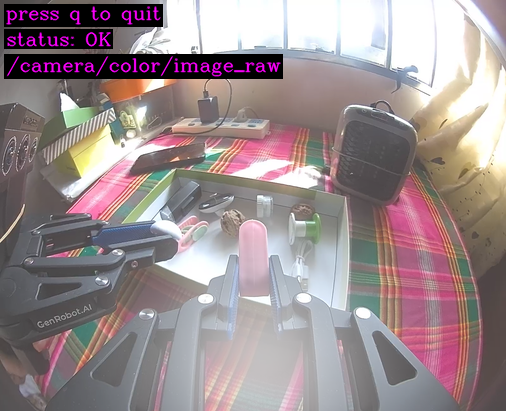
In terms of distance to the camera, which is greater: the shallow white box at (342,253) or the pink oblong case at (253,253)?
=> shallow white box
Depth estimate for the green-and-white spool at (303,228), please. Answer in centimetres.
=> 19.5
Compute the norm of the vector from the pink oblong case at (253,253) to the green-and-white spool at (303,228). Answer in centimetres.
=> 9.9
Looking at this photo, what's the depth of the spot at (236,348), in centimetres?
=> 13.6
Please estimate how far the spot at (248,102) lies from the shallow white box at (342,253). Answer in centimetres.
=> 51.1
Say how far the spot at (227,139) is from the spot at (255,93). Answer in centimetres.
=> 20.2
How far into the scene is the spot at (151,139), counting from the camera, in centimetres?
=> 47.4
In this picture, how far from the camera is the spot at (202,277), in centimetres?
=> 18.5
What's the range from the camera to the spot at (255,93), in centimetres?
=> 49.2
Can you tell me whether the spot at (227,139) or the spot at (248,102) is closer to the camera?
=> spot at (227,139)
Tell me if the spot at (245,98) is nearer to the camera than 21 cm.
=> No
